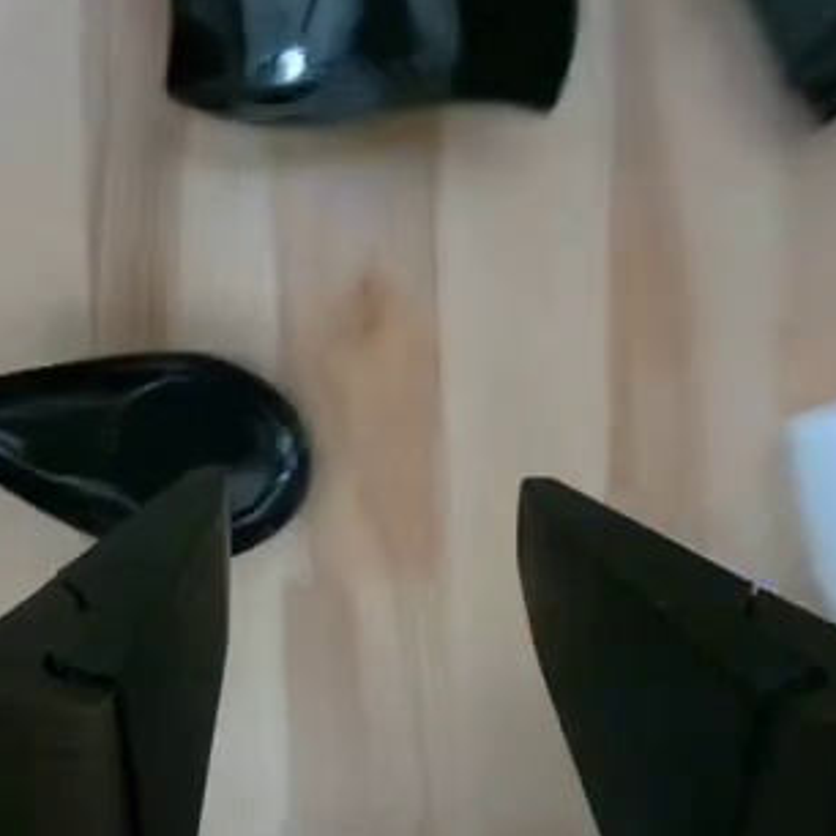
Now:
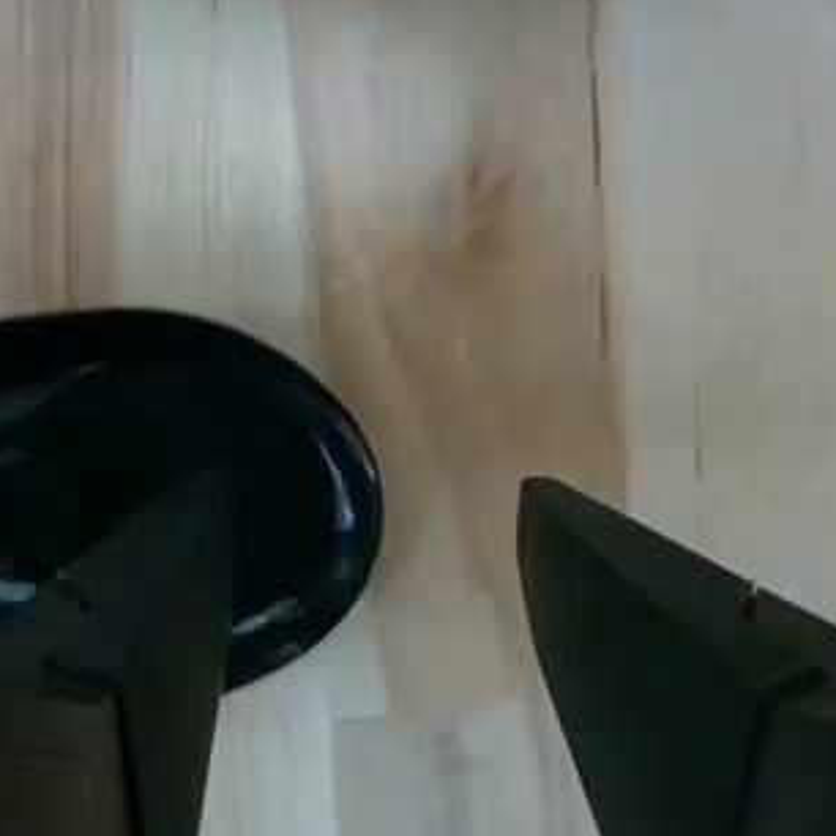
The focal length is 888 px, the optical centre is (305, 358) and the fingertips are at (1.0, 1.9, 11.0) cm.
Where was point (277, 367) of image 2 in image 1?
[260, 387]
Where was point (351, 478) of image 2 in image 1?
[293, 449]
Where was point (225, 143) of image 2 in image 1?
[235, 264]
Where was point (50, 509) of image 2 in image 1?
[142, 455]
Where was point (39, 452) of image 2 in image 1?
[127, 431]
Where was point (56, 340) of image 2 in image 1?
[147, 366]
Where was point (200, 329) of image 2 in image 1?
[218, 365]
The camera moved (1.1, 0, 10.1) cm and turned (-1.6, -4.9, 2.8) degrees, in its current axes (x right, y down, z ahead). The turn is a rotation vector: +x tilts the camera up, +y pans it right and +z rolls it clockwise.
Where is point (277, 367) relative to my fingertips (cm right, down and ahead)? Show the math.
Match in image 1: (260, 387)
Lens distortion: small
Without the rotation = (260, 387) rotated by (1.6, 4.9, -2.8) degrees = (337, 362)
Disparity in x = 337 − 277 = 60 px
Pixels from centre = 337 − 305 = 32 px
Depth = (focal length × move right − pixels from centre × move ahead) / disparity = (888 × 1.1 − 32 × 10.1) / 60 = (976.8 − 323.2) / 60 = 653.6 / 60 = 10.9 cm
Right of the camera = (x − centre x) × depth / focal length = (277 − 305) × 10.9 / 888 = -0.3 cm
Down from the camera = (y − centre y) × depth / focal length = (367 − 358) × 10.9 / 888 = 0.1 cm
Offset = (right, down, depth) − fingertips = (-0.3, 0.1, 10.9) − (1.0, 1.9, 11.0) = (-1.3, -1.8, -0.1) cm
Is that point where the fingertips would close? maybe
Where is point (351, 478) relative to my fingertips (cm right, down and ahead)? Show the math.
Match in image 1: (293, 449)
Lens distortion: small
Without the rotation = (293, 449) rotated by (1.6, 4.9, -2.8) degrees = (373, 423)
Disparity in y = 423 − 478 = -55 px
Pixels from centre = 423 − 358 = 65 px
Depth = (focal length × move down − pixels from centre × move ahead) / disparity = (888 × 0 − 65 × 10.1) / (-55) = (0 − 656.5) / (-55) = -656.5 / (-55) = 11.9 cm
Right of the camera = (x − centre x) × depth / focal length = (351 − 305) × 11.9 / 888 = 0.6 cm
Down from the camera = (y − centre y) × depth / focal length = (478 − 358) × 11.9 / 888 = 1.6 cm
Offset = (right, down, depth) − fingertips = (0.6, 1.6, 11.9) − (1.0, 1.9, 11.0) = (-0.4, -0.3, 0.9) cm
Is that point where the fingertips would close? maybe
